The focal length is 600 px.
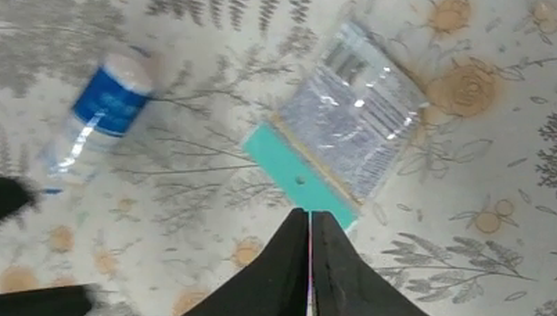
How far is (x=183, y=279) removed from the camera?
0.37 metres

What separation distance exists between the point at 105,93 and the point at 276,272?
273 millimetres

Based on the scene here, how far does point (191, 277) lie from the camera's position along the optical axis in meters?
0.37

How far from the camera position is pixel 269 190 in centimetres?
34.4

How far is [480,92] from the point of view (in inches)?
11.60

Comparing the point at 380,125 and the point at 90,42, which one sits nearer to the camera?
the point at 380,125

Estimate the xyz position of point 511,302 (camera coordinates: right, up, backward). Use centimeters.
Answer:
(11.6, -7.2, -29.1)

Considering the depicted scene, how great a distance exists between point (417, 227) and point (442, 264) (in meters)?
0.02

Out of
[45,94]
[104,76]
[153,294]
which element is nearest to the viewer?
[104,76]

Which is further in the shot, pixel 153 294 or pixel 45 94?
pixel 45 94

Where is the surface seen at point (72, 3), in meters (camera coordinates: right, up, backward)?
(-0.134, 0.101, -0.399)

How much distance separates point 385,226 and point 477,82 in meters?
0.09

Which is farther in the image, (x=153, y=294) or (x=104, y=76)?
(x=153, y=294)

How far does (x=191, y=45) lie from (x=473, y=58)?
0.17m

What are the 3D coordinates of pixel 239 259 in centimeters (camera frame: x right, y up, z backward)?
(-2.2, -5.9, -35.3)

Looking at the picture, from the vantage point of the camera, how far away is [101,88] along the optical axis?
0.35 m

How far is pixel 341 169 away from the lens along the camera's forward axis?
0.33 meters

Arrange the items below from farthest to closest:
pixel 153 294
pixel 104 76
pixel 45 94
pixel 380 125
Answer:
pixel 45 94
pixel 153 294
pixel 104 76
pixel 380 125

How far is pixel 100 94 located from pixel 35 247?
133 millimetres

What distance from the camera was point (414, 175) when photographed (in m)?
0.31

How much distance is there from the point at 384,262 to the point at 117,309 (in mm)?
180

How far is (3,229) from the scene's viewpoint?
429 millimetres

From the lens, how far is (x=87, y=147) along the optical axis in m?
0.36
